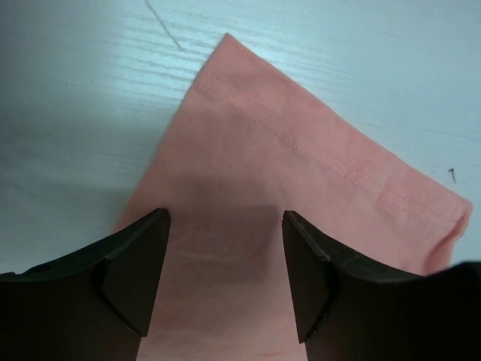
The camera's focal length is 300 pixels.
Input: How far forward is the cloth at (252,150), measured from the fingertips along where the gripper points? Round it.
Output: 3 cm.
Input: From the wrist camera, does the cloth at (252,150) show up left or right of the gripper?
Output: Right.
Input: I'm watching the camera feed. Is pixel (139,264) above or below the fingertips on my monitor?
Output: Below.
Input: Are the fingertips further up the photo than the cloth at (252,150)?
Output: No.
